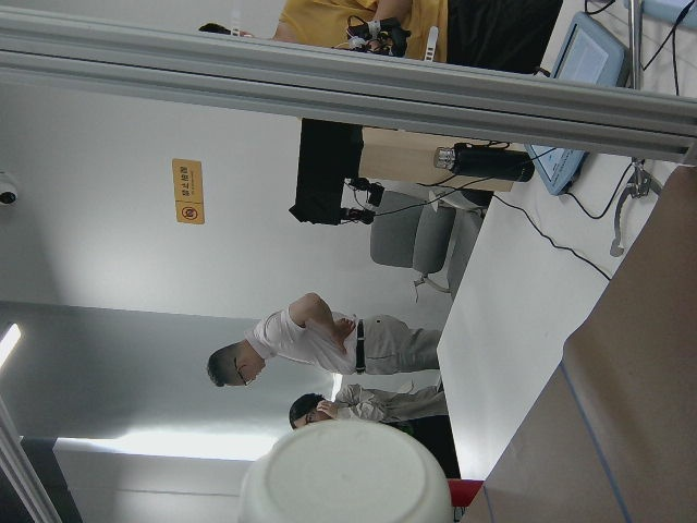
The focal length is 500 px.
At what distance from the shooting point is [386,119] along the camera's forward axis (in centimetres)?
49.2

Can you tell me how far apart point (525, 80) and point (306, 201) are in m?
0.870

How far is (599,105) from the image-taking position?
1.622 feet

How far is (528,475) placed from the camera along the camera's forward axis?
85.8cm

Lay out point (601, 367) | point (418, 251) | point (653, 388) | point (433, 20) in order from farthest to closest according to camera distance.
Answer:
point (418, 251)
point (433, 20)
point (601, 367)
point (653, 388)

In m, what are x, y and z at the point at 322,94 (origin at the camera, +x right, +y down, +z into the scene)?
(-0.025, -0.155, 0.470)

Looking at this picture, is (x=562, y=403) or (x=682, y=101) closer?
(x=682, y=101)

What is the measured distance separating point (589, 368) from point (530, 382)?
0.406 meters

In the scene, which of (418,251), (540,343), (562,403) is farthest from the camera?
(418,251)

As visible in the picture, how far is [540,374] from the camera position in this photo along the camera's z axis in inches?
41.64

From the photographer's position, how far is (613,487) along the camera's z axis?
2.096 feet

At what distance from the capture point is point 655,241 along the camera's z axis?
60.1 cm

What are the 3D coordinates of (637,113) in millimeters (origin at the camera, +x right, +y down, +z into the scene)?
(288, -146, 502)

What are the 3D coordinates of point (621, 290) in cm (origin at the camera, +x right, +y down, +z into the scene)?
(35.4, 4.0, 65.6)

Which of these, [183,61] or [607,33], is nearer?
[183,61]

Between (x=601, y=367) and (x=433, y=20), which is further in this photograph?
(x=433, y=20)

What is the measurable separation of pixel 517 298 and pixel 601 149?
2.332 feet

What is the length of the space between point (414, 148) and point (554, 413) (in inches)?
26.83

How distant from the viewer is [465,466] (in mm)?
1420

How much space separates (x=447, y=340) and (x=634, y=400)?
1.090 metres

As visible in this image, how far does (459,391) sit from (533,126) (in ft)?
3.837

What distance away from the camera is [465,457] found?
1.430 meters

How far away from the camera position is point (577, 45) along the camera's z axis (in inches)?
37.77
